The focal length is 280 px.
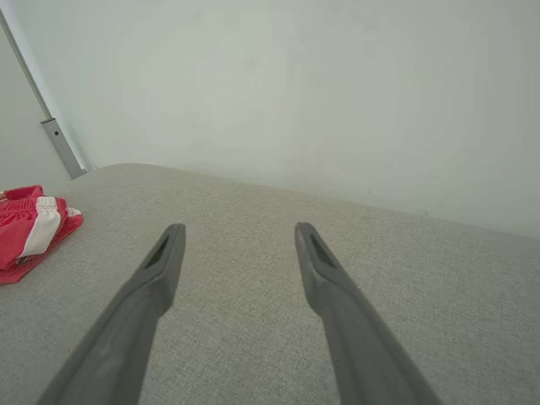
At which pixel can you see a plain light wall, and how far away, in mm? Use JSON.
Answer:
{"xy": [283, 84], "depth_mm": 444}

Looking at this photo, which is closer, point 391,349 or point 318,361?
point 391,349

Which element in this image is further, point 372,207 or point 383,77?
point 383,77

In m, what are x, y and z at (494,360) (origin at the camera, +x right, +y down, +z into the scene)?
(0.136, 0.096, 0.172)

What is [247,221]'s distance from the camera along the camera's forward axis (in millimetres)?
304

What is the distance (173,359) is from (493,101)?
0.427m

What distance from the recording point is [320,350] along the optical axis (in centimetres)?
18.3

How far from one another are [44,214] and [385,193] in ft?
1.559

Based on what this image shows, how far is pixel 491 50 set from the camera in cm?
31.2

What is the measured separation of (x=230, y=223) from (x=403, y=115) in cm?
28.0

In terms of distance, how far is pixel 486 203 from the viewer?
40.0 cm

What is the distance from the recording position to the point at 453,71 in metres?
0.338

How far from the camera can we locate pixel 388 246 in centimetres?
26.5

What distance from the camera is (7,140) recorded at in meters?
0.721

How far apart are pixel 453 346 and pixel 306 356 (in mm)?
94

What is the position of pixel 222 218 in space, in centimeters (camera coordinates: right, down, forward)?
(-5.4, 1.8, 31.3)

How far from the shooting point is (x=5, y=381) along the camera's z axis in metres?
0.178

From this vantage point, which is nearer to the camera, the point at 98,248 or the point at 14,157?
the point at 98,248
